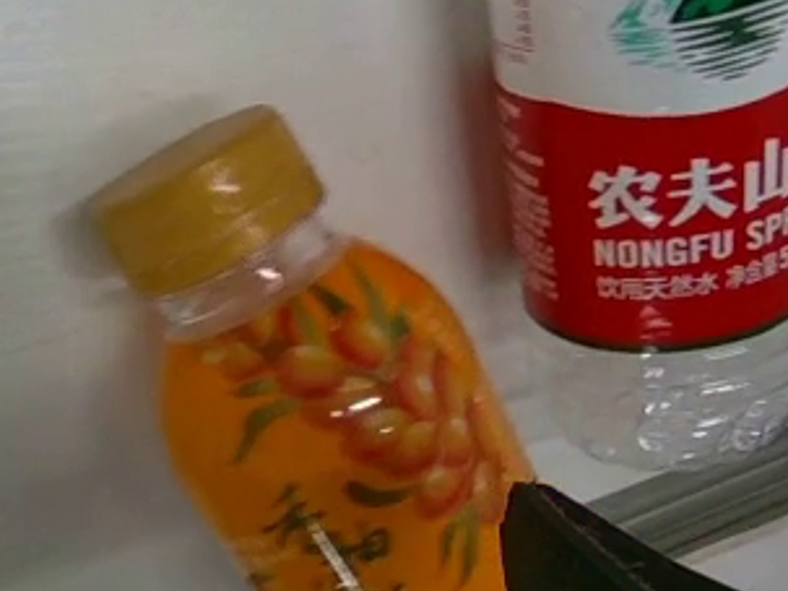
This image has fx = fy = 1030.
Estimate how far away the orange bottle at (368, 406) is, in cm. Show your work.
Physical size ≈ 5.8 cm
Edge pixels: (191, 495), (477, 352)
Size in the image = √((477 - 191)² + (495 - 352)²) = 320 px
Depth = focal length · physical size / size in the image = 1030 · 5.8 / 320 = 18.7 cm
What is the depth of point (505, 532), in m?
0.151
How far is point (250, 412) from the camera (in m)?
0.172
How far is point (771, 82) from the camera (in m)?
0.180
